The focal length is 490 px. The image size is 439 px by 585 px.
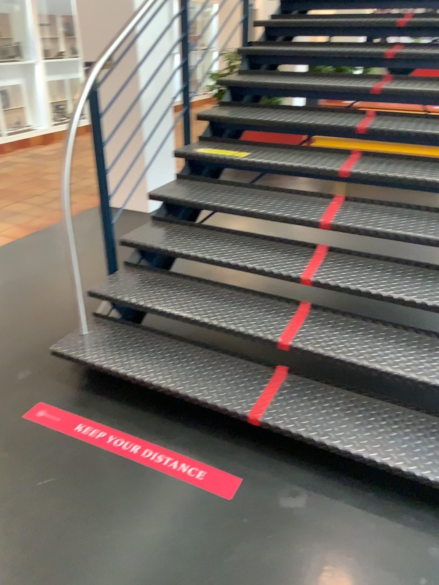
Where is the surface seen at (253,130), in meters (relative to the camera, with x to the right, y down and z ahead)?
(0.22, -0.96, 3.00)

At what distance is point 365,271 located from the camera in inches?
88.8

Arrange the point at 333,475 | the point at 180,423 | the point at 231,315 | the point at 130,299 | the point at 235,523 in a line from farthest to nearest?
the point at 130,299 → the point at 231,315 → the point at 180,423 → the point at 333,475 → the point at 235,523

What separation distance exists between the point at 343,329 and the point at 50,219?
3.23 m

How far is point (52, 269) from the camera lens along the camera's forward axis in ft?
11.2

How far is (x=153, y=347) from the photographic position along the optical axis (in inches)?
89.6

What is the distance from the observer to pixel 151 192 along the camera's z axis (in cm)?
277

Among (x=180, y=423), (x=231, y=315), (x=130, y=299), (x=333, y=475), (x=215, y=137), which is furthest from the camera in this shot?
(x=215, y=137)

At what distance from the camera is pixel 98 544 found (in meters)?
1.57

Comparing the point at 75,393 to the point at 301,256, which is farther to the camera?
the point at 301,256

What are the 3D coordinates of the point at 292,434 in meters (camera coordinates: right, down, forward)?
(0.28, 0.57, 1.86)

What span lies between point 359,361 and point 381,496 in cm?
49

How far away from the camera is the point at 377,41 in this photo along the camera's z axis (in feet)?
10.5

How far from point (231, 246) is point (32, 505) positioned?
56.6 inches

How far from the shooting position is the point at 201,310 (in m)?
2.24

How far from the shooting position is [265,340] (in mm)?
2285

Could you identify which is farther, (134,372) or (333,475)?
(134,372)

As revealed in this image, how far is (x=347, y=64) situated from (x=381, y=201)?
1.22 m

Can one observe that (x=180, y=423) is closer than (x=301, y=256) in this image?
Yes

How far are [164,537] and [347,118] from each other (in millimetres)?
2404

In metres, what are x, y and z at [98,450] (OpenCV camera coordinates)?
(-0.48, 0.65, 1.92)

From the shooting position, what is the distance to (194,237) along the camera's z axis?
2.59 meters

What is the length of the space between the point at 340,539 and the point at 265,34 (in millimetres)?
3536
